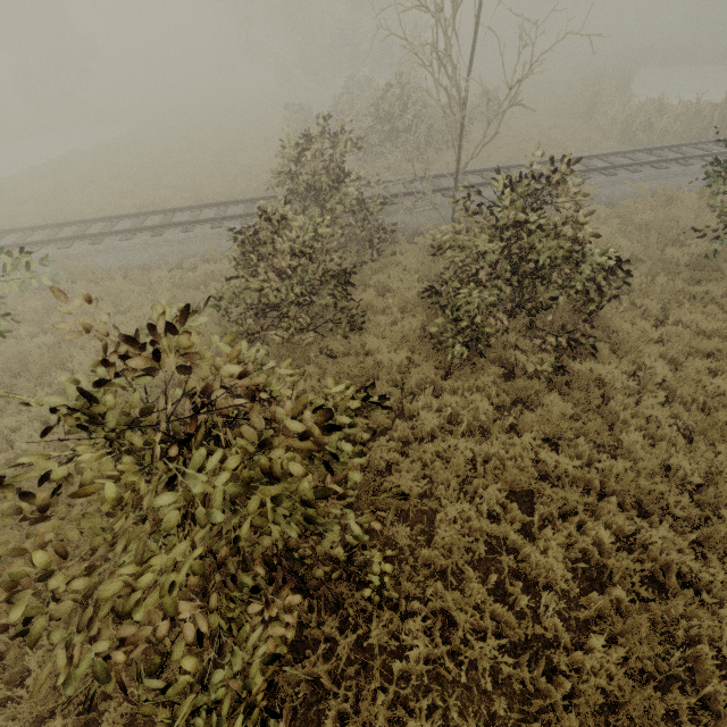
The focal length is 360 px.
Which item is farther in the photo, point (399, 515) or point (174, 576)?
point (399, 515)

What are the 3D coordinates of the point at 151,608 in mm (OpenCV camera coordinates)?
(-1536, 1774, 2635)

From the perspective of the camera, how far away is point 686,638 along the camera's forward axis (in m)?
4.09

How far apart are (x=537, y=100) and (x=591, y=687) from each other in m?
33.6

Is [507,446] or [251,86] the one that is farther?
[251,86]

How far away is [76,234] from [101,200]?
5.37 m

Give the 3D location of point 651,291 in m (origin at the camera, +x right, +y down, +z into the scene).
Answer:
(6.42, -1.61, 8.11)

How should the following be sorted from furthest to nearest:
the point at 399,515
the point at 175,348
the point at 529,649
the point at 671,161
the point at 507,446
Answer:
the point at 671,161
the point at 507,446
the point at 399,515
the point at 529,649
the point at 175,348

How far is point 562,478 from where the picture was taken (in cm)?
557

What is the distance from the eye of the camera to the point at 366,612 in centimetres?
455

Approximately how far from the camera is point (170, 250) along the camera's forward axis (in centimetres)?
1166

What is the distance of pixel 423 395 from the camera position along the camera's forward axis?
6.61 meters

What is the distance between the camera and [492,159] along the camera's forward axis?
1708cm

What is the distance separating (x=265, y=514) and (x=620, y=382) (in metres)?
6.34

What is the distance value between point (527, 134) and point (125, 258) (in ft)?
65.3

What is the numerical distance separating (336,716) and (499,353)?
238 inches

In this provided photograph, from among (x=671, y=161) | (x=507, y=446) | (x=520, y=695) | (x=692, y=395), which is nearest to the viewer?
(x=520, y=695)

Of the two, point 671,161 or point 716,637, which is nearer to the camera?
point 716,637

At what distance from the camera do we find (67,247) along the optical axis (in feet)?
39.1

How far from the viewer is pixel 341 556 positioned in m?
3.04

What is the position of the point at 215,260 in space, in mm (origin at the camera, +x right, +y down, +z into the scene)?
(-4578, -3175, 11227)

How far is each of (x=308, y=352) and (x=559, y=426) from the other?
4888 millimetres

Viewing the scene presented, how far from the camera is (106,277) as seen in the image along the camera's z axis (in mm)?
10789
